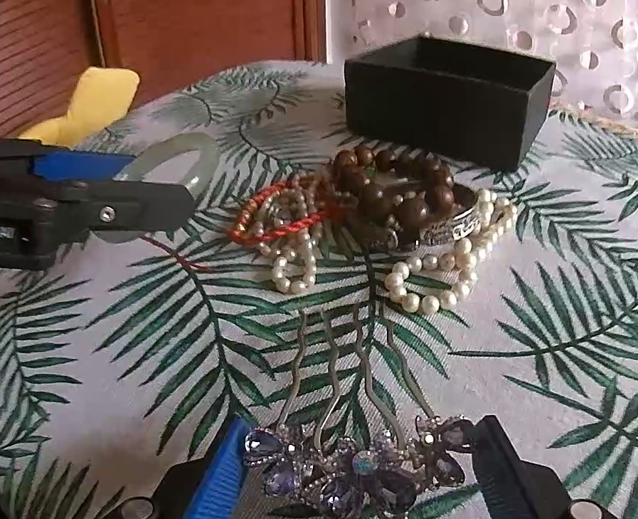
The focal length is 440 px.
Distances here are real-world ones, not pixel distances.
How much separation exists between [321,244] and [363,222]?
0.077ft

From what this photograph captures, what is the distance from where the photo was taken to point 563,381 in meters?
0.140

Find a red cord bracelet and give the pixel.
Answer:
[279, 223]

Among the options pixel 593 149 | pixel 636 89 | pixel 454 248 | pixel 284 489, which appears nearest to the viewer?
pixel 284 489

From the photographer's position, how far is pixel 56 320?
0.621ft

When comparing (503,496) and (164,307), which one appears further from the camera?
(164,307)

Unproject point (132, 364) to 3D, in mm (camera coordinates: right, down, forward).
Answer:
(-77, 41, 164)

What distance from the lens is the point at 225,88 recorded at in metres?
0.448

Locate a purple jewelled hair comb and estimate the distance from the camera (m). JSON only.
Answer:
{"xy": [357, 469], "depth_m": 0.104}

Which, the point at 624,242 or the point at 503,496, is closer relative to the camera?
the point at 503,496

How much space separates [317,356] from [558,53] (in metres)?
2.091

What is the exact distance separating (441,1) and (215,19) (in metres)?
1.315

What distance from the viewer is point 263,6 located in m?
1.150

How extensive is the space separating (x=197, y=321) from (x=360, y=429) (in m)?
0.085

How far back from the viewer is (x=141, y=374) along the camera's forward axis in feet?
0.525

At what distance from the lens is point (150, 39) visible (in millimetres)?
894

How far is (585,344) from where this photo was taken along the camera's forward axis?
15.1 centimetres

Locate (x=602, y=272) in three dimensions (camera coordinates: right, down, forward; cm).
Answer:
(13.9, 0.3, 18.3)

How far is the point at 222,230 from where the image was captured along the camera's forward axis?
0.231 metres
